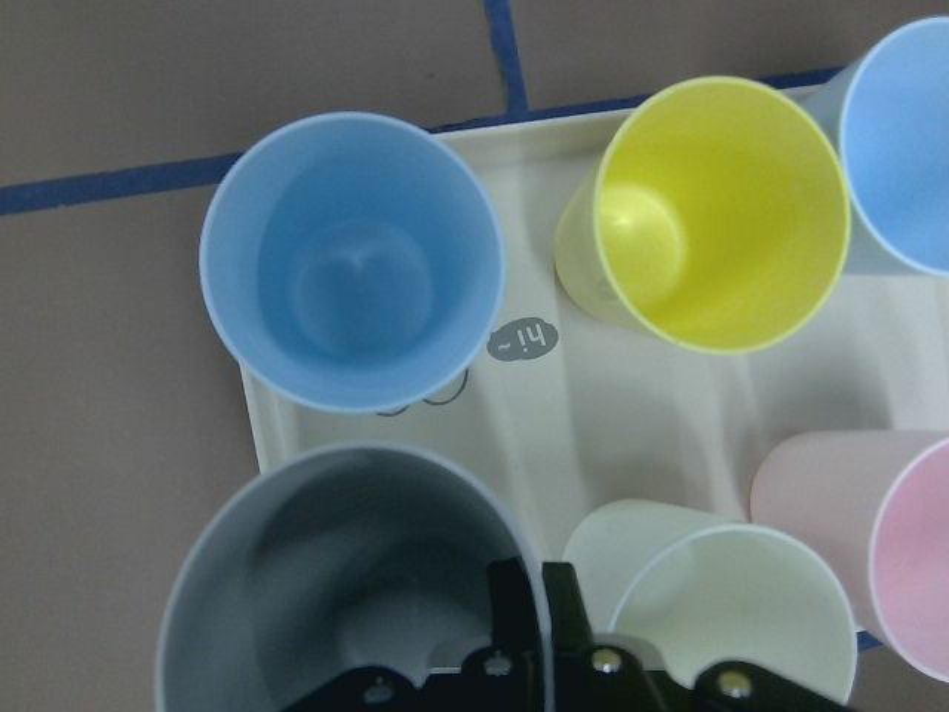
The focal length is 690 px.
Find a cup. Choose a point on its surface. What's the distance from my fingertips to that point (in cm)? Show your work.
Where the fingertips would meet: at (532, 605), depth ≈ 16.0 cm
Cup: at (353, 245), depth ≈ 24.9 cm
Ahead = object depth − fingertip depth = 24.9 − 16.0 = 8.9 cm
Right of the fingertips ≈ -5.8 cm
Down from the fingertips ≈ -9.8 cm
Total distance = √(ahead² + right² + down²) = √(8.9² + (-5.8)² + (-9.8)²) = 14.5 cm
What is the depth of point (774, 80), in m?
0.28
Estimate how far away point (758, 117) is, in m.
0.19
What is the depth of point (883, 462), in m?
0.21
